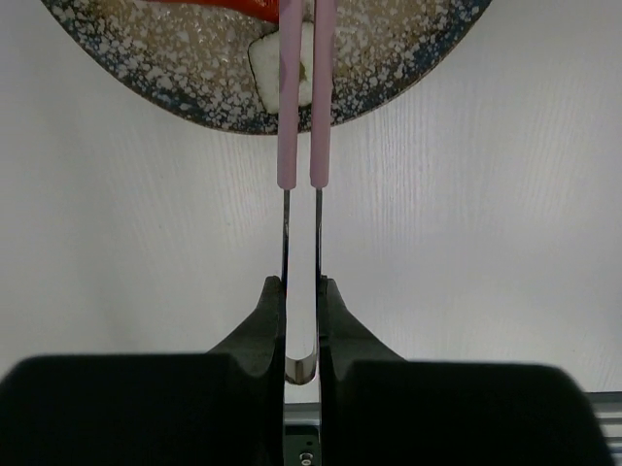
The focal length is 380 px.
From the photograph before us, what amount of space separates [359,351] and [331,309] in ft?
0.10

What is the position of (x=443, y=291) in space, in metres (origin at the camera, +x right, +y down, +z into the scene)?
(0.106, 0.045, 0.306)

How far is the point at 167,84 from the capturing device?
22.2cm

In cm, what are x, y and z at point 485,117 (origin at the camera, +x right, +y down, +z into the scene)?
(11.1, -7.6, 24.2)

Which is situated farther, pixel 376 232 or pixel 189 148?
pixel 376 232

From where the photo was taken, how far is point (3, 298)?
321 mm

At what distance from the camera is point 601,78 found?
0.23 meters

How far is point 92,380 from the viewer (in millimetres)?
32

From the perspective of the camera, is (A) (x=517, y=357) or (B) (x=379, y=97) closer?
(B) (x=379, y=97)

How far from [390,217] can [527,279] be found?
0.13 m

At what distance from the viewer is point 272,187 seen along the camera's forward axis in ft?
0.88

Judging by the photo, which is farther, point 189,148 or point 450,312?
point 450,312

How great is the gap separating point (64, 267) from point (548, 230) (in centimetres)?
37.8

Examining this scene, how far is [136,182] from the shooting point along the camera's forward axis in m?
0.27

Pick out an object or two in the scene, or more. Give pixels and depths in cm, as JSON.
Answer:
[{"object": "speckled plate", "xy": [146, 58], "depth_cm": 21.8}]

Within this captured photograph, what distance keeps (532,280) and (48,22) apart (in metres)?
0.38

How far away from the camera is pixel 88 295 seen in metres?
0.32

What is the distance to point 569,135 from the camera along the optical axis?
246 millimetres
